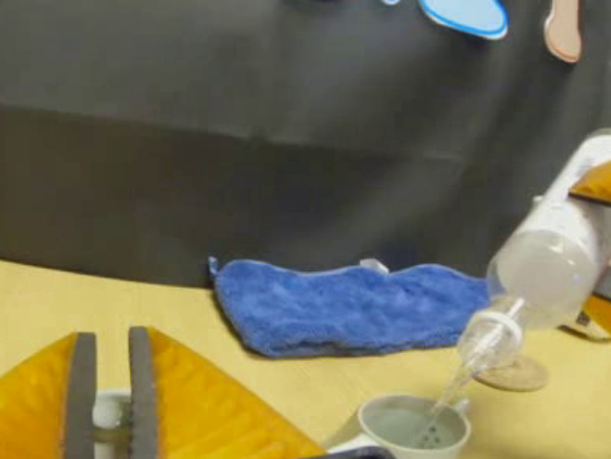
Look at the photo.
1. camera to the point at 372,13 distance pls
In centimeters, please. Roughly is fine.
around 57 cm
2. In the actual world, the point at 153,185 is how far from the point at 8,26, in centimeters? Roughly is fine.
around 24 cm
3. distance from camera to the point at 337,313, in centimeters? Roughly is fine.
around 50 cm
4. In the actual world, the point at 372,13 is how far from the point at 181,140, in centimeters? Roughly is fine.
around 29 cm
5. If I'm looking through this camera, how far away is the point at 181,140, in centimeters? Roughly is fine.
around 51 cm
